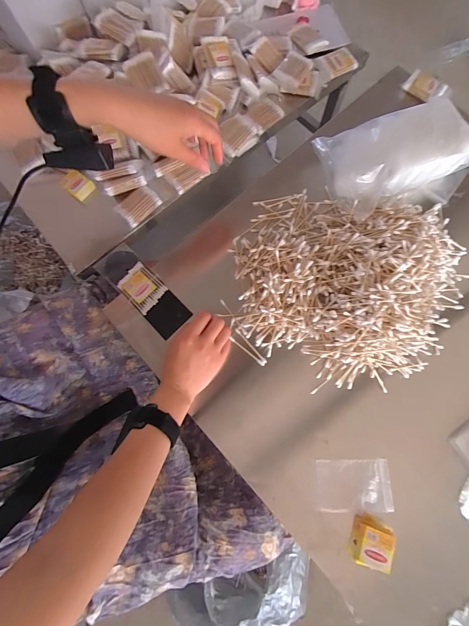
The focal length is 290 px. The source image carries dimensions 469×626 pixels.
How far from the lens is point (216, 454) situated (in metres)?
0.524

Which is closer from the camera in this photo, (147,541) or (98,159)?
(98,159)

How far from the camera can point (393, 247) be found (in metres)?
0.445

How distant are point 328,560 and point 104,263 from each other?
0.563 metres

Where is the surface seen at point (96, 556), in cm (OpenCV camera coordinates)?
(-11.4, 20.2, 26.5)

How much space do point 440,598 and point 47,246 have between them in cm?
117.1

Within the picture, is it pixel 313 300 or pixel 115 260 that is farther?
pixel 115 260

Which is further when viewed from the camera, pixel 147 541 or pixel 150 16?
pixel 150 16

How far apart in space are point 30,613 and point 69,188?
0.560 m

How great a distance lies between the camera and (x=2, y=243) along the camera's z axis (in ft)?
2.928

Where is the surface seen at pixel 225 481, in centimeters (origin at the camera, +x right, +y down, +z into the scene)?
(-1.2, 26.5, 48.9)

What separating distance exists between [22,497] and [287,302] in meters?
0.434

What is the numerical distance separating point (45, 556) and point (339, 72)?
2.907ft

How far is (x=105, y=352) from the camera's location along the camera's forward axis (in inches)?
19.65

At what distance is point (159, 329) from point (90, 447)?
223 mm

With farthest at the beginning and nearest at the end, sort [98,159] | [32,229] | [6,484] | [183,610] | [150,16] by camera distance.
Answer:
[32,229] → [183,610] → [150,16] → [6,484] → [98,159]

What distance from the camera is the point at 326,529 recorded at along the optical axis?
1.411 feet

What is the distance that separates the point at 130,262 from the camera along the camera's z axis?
510 millimetres

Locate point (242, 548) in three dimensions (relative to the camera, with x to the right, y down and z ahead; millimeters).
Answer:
(13, 317, 423)

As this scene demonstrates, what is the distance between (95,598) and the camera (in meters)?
0.381

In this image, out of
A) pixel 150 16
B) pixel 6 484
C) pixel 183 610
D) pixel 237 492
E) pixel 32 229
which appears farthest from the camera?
pixel 32 229

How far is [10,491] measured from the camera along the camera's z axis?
1.279ft

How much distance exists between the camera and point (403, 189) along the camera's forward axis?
1.623 feet
